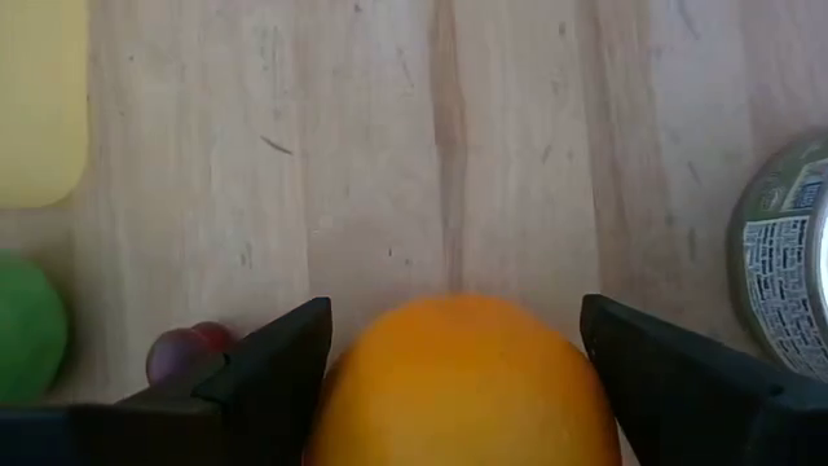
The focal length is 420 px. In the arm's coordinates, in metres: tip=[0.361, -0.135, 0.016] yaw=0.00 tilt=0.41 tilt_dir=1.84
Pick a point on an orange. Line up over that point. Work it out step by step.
Orange: pixel (462, 381)
Where the gripper would land: (456, 311)
Gap right in the image ≈ 0.002 m
Gap up in the image ≈ -0.009 m
Image right, in the arm's axes = (cos(yaw), sin(yaw)) = (cos(0.00), sin(0.00)) = (1.000, 0.000)
Image up, in the arm's axes = (-sin(yaw), cos(yaw)) = (0.000, 1.000)
Move = gap right · image right + gap up · image up = 0.002 · (1.000, 0.000) + (-0.009) · (0.000, 1.000) = (0.002, -0.009) m
Goal = tip + move = (0.361, -0.135) + (0.002, -0.009) = (0.363, -0.144) m
Distance to move = √(0.002² + (-0.009)²) = 0.009 m
Lined up already (within 0.02 m)? 0.009 < 0.02, so yes
